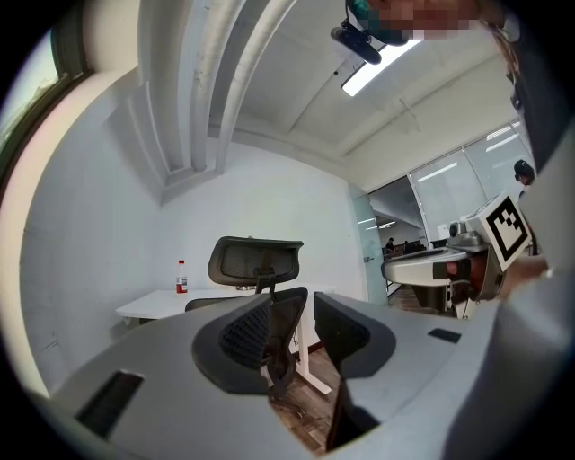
Calculate the distance from the point at 261,278 to the small red-capped bottle seen at 181,276.
Looks like 0.62 m.
what depth is the small red-capped bottle seen at 181,276 at
0.65 m.
I'd like the distance from the camera to the point at 402,206.
Its depth is about 2.90 m.
Please determine how far apart the point at 402,206 and the point at 366,115 are.
My estimate is 2.38 m.
If you stretched a string from the point at 330,278 straight to the point at 370,143, how long would it be?
I'd say 3.08 m.
Camera distance of the point at 178,155?
Close to 0.93 m.
Depth of the point at 370,143 from the viewer?
Approximately 2.55 m.
depth of the point at 261,278
0.39 m from the camera.
